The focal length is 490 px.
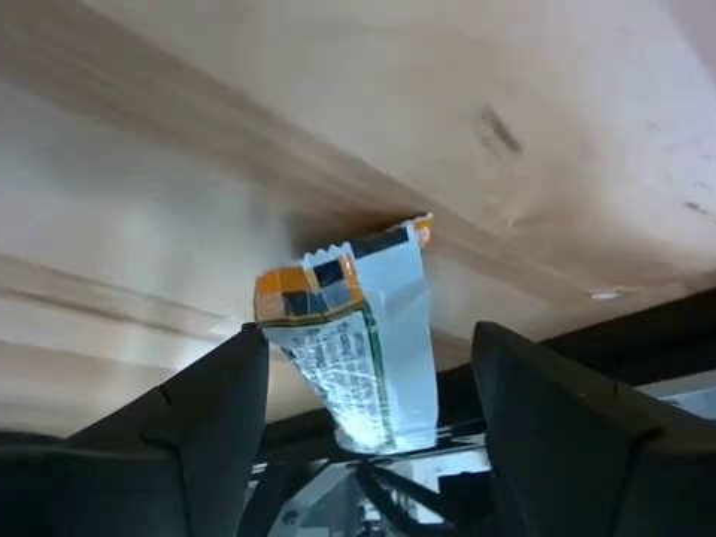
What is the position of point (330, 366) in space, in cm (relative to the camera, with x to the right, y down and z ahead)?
(-0.6, 2.2, 10.9)

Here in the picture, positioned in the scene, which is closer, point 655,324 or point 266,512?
point 655,324

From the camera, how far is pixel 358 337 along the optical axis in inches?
4.06

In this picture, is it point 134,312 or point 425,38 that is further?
point 134,312

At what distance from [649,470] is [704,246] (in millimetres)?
78

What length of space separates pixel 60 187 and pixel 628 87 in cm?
9.5

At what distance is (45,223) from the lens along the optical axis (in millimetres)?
94

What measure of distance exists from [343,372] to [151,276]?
0.05 meters

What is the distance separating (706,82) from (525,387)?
0.176 ft

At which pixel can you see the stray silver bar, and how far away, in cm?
[357, 346], 10.5 cm

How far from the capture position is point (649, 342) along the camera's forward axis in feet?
0.48

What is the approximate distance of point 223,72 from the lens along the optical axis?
6.6cm

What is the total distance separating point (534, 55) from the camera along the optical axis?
0.07 m

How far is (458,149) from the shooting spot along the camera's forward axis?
0.08 metres

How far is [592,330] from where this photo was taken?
15.8 centimetres

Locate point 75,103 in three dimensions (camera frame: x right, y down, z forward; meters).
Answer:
(-0.041, -0.024, 0.069)

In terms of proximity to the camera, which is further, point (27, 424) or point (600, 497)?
point (27, 424)

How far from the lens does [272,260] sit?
11.1cm
